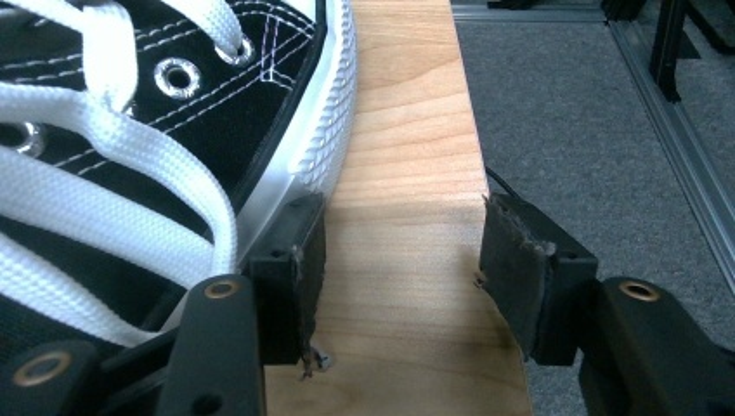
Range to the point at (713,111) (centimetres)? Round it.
98 cm

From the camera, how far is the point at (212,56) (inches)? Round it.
4 in

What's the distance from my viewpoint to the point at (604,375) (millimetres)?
63 mm

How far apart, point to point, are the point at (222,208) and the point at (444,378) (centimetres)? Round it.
7 cm

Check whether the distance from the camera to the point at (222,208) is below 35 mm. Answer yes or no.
No

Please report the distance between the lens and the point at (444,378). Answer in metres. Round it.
0.09 m

